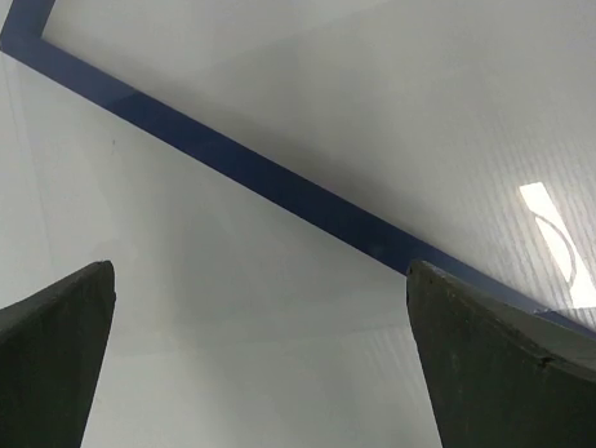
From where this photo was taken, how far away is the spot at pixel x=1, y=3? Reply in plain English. The spot at pixel x=1, y=3 has a depth from the camera of 363 millimetres.
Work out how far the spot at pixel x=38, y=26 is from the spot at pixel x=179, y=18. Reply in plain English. distance from the spot at pixel x=38, y=26 to the spot at pixel x=179, y=18 is roughly 113 millimetres
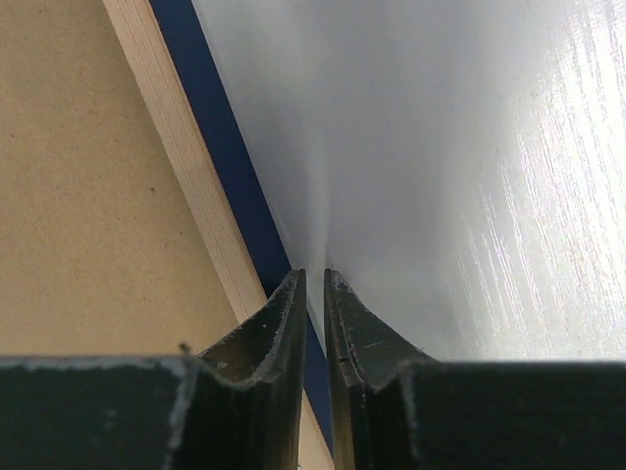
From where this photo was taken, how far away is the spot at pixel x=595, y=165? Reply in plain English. The spot at pixel x=595, y=165 has a depth from the camera of 111 millimetres.
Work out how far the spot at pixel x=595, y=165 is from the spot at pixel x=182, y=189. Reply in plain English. distance from the spot at pixel x=595, y=165 to the spot at pixel x=182, y=189 is roughly 131 millimetres
